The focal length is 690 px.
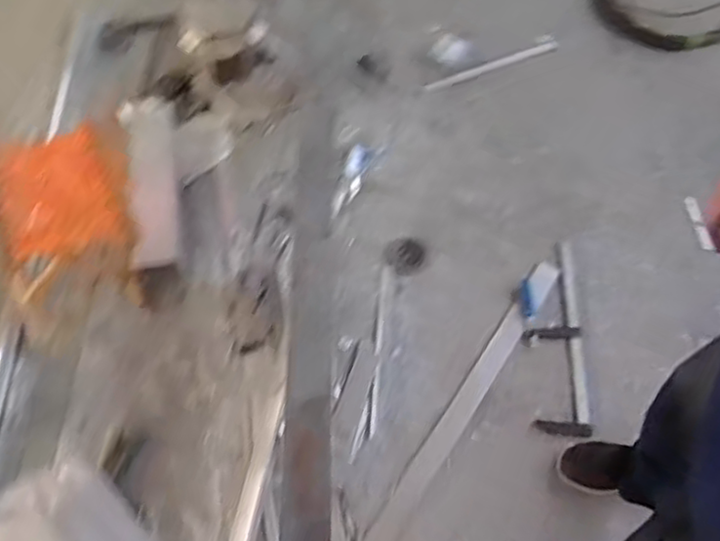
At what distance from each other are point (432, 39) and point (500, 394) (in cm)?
113.5

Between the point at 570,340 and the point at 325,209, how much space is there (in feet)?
2.211

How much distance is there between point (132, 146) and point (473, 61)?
3.207 feet

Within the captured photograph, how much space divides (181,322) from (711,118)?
1.653 metres

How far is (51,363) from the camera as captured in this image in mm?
1530

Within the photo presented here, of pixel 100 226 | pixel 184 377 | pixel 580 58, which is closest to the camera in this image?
pixel 100 226

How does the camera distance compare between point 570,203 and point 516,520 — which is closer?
point 516,520

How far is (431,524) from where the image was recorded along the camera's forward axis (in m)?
1.385

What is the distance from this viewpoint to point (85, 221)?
133.5 cm

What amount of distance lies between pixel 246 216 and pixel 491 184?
2.069ft

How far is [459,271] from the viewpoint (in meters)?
1.653

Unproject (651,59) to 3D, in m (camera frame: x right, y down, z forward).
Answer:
(0.878, -0.637, 2.086)

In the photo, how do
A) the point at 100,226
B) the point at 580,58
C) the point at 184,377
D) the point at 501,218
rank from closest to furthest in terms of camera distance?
the point at 100,226
the point at 184,377
the point at 501,218
the point at 580,58

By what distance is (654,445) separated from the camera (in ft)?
3.694

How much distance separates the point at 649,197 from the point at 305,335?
1134 mm

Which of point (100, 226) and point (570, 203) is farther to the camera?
point (570, 203)

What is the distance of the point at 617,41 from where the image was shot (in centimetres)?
205.4

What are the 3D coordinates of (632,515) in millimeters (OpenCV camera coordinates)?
(532, 477, 1350)

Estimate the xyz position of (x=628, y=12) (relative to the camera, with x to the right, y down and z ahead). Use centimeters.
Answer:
(79.9, -76.7, 205.7)

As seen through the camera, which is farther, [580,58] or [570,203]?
[580,58]

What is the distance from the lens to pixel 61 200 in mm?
1306

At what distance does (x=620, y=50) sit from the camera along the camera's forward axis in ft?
6.776

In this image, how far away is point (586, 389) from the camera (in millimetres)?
1504
